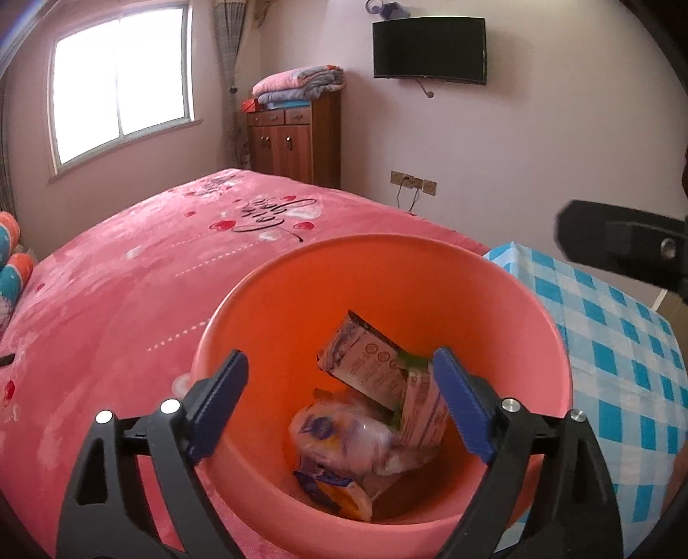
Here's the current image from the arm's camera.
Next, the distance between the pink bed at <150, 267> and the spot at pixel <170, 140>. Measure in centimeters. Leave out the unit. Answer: 195.8
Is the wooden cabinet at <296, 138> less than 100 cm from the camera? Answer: nope
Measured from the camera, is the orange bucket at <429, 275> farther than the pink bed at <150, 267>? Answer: nope
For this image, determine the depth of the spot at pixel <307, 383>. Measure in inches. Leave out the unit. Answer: 9.0
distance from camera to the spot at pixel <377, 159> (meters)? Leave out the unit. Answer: 1.736
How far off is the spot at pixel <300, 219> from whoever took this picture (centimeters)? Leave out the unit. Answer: 76.8
